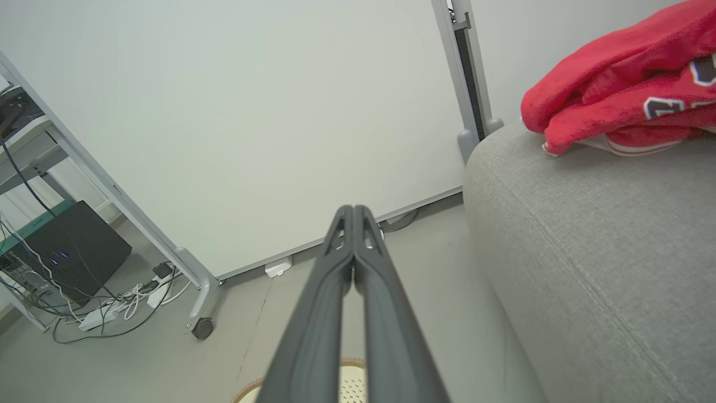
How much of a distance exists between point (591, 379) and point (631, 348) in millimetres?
44

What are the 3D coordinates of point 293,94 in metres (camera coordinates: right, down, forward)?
(-0.152, -0.261, 0.674)

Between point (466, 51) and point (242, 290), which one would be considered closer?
point (466, 51)

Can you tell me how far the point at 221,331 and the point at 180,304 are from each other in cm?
36.4

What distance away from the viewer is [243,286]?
101.6 cm

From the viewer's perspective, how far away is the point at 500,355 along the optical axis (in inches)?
19.64

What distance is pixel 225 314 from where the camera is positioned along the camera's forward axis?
3.059 feet

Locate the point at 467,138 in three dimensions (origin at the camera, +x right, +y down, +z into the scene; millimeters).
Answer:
(305, -167, 736)

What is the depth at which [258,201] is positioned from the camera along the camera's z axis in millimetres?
833

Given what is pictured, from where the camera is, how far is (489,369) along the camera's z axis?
19.24 inches

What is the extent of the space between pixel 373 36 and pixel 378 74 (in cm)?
8.1

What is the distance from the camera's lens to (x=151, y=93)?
2.169 ft

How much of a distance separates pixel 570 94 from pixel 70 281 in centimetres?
225.3

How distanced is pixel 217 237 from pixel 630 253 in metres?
0.971

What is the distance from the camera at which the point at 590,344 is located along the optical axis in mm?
198

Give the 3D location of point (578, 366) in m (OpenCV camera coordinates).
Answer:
(0.179, 0.133, 0.209)

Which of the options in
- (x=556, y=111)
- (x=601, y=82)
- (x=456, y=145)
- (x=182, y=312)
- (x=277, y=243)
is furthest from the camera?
(x=182, y=312)

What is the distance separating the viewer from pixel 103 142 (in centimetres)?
72.3

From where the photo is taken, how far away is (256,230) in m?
0.891

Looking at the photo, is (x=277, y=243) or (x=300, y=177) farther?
(x=277, y=243)

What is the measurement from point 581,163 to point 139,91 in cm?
89.0

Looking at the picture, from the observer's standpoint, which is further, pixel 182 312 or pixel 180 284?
pixel 180 284

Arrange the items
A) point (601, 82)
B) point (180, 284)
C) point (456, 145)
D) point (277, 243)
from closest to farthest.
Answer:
point (601, 82) < point (456, 145) < point (277, 243) < point (180, 284)
